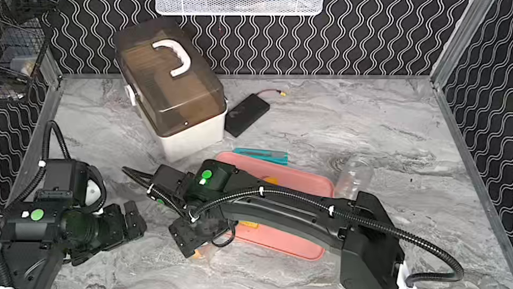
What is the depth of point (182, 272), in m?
0.868
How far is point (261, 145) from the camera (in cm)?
107.7
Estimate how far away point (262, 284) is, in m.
0.850
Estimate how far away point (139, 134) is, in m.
1.098
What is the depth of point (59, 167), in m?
0.591
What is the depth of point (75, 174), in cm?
60.6
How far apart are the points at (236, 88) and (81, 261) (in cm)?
67.3
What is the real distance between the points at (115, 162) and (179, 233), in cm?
37.7
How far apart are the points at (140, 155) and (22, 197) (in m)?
0.493
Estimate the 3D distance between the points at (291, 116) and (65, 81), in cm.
69.0
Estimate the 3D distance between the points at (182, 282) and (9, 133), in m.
0.580
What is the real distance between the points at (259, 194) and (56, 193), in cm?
28.9
